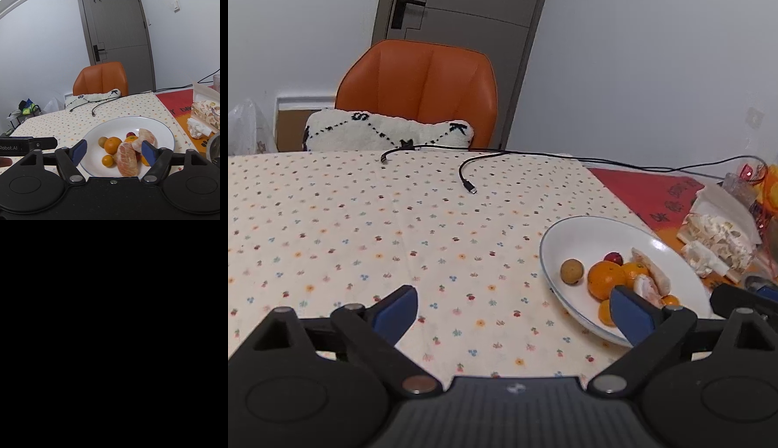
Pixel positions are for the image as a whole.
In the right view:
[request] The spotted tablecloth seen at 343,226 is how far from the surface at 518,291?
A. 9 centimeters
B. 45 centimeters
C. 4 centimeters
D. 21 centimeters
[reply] D
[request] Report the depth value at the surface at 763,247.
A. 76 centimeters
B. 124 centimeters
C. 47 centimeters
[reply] C
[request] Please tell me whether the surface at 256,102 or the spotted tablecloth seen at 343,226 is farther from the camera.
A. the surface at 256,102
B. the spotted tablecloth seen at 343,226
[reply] A
